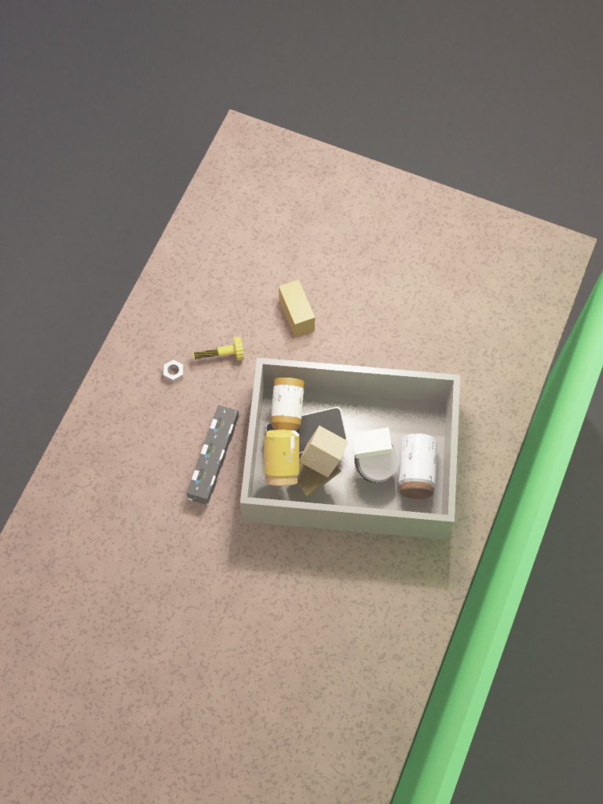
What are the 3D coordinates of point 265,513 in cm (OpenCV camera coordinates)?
(-6.8, 21.2, 218.4)

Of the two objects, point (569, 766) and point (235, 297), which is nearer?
point (235, 297)

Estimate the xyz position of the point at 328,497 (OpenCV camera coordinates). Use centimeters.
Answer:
(5.4, 18.9, 226.7)

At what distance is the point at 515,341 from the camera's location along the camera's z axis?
2406mm

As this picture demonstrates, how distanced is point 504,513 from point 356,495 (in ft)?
2.02

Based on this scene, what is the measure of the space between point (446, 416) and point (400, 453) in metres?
0.12

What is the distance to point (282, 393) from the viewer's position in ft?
7.28

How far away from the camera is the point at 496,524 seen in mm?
2900

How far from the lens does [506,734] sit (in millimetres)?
2790

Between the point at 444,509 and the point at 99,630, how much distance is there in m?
0.70

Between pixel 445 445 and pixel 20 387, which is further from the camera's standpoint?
pixel 20 387

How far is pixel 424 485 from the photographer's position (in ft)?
7.24

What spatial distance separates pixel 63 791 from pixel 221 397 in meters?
0.81

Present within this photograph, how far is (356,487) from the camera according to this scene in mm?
2276

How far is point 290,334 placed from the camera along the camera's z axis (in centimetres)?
240.9

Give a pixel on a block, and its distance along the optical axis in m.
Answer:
(372, 443), 2.197 m

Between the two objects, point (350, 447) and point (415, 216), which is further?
point (415, 216)

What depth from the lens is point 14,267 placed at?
3280mm
